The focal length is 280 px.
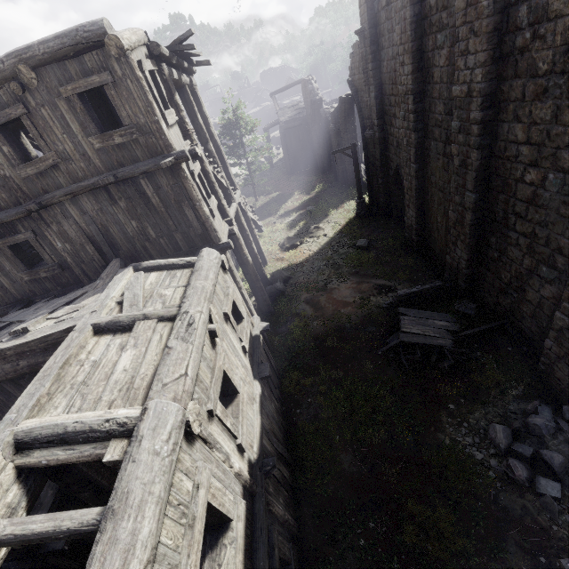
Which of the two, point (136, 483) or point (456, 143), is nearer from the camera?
point (136, 483)

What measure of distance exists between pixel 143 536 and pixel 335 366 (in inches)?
337

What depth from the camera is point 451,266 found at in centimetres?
1171

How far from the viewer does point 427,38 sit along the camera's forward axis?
32.7 ft

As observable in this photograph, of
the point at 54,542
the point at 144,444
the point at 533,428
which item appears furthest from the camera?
the point at 533,428

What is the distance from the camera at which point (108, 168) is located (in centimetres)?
792

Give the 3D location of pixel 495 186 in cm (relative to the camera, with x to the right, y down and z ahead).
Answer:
(634, -295, 855)

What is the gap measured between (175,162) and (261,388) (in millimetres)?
6578

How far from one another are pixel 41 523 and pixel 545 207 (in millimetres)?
10853

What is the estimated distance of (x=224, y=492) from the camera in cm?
420

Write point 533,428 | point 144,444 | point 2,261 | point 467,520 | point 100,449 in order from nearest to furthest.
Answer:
point 144,444, point 100,449, point 467,520, point 533,428, point 2,261

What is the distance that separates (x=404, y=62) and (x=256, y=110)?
51.5 m

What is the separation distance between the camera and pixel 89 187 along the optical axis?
8008 mm

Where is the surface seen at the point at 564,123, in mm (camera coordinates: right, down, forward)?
(5951, -3434, 6055)

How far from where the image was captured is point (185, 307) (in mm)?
5172

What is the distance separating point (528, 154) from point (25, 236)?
558 inches

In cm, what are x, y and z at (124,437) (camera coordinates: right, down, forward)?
(-209, 201, 373)

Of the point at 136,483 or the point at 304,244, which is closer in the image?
the point at 136,483

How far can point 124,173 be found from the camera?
25.9 ft

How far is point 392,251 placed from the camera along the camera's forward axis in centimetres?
1580

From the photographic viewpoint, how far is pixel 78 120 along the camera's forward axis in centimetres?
729

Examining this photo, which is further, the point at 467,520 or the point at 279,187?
the point at 279,187

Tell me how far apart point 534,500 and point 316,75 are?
7566cm
